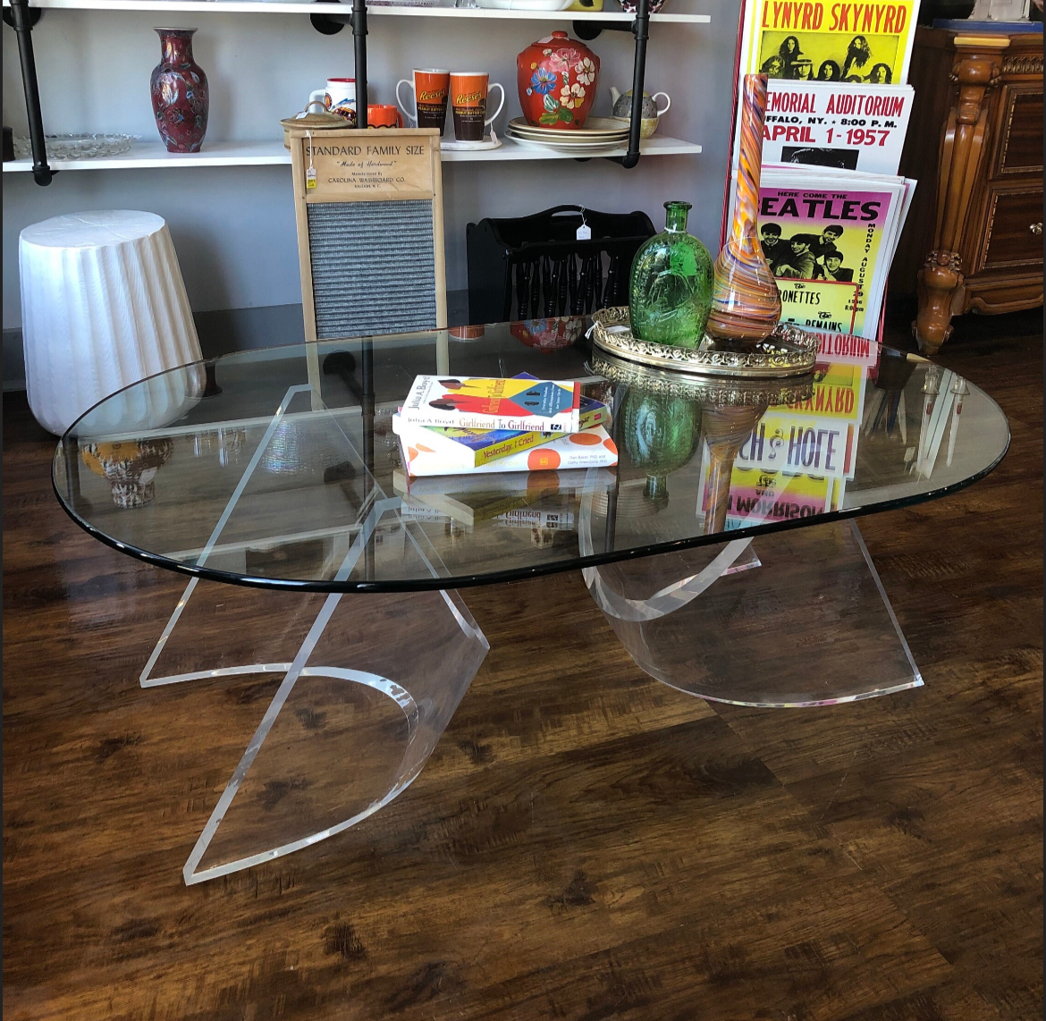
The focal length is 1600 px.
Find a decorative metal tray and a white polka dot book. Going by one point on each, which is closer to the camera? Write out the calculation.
Decorative metal tray: pixel (709, 351), depth ≈ 231.9 cm
White polka dot book: pixel (520, 461), depth ≈ 202.4 cm
Comparison: 202.4 < 231.9
Answer: white polka dot book
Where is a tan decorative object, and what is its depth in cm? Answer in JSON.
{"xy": [369, 232], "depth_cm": 298.4}
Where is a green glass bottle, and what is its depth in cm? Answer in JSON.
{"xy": [671, 284], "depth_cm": 228.7}
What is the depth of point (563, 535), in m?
1.91
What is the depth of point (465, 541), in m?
1.89
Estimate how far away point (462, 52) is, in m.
3.57
